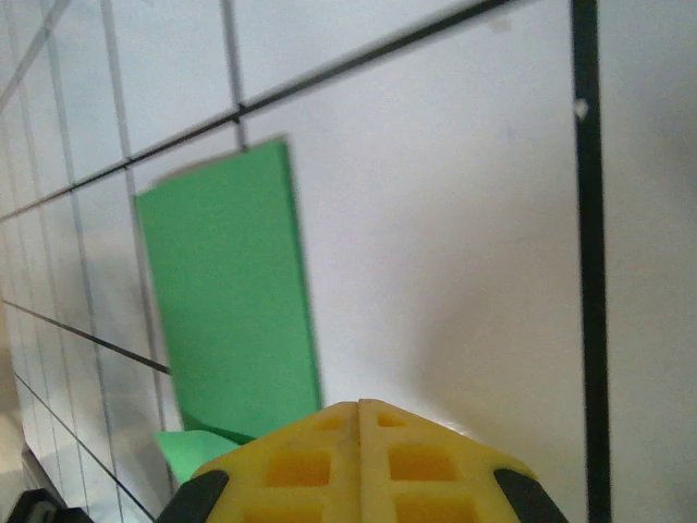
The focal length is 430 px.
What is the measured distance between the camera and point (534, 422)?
0.08m

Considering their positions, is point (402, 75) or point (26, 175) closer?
point (402, 75)

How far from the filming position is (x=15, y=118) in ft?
1.20

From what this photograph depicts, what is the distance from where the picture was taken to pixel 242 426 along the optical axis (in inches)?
6.22

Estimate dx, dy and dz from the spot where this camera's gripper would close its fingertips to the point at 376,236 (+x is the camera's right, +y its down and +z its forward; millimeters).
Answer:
(5, -41, 11)

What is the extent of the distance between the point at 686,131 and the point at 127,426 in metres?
0.30

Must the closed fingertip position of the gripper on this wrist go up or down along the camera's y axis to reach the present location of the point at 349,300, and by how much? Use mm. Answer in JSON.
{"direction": "up", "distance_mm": 25}

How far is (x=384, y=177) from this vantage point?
0.327 ft

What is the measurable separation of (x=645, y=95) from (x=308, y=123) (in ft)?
0.25

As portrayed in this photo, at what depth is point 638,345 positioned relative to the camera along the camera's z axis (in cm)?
6.9

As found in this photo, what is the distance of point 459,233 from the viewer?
3.48 inches

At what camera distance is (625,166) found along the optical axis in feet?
0.22

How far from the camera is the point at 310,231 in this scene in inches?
4.73

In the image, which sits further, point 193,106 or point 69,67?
point 69,67

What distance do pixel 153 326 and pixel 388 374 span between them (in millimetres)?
148

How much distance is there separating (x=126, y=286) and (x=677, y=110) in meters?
0.24

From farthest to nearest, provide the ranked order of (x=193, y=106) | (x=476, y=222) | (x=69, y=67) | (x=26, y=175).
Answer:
(x=26, y=175) → (x=69, y=67) → (x=193, y=106) → (x=476, y=222)

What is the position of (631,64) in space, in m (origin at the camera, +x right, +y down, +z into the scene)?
(0.043, -0.030, 0.064)

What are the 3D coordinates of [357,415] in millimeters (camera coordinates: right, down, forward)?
(2, 28, 81)

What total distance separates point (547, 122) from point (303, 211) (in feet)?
0.22

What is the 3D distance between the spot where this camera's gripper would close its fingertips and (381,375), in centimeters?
1.8

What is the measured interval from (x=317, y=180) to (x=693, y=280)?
83mm

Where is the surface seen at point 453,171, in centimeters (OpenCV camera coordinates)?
(2.1, -1.9, 8.7)

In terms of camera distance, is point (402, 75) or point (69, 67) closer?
point (402, 75)

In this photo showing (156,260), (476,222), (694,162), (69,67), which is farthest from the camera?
(69,67)

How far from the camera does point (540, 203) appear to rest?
3.01 inches

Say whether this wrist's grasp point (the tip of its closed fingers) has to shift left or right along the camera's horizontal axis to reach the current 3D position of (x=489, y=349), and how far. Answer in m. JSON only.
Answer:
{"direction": "right", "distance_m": 0.027}
